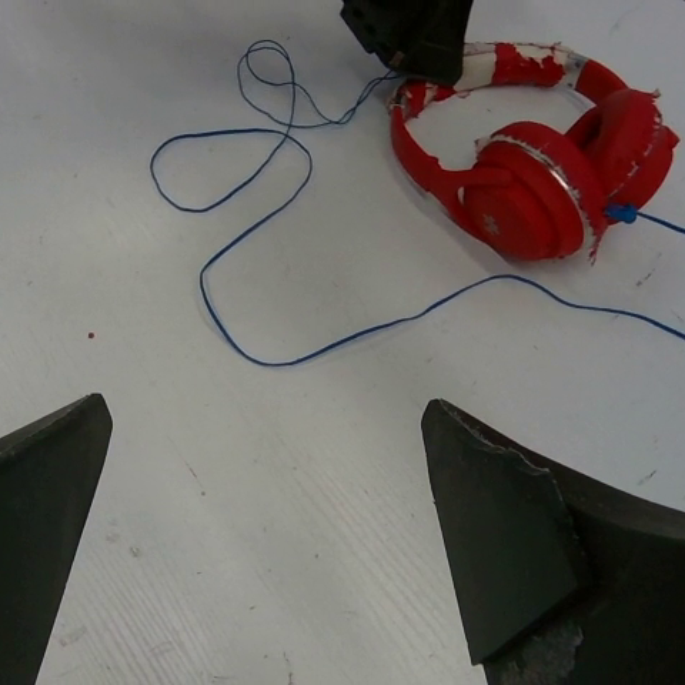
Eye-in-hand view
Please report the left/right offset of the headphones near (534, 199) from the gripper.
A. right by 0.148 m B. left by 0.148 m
A
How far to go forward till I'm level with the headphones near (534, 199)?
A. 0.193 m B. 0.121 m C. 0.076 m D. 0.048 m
A
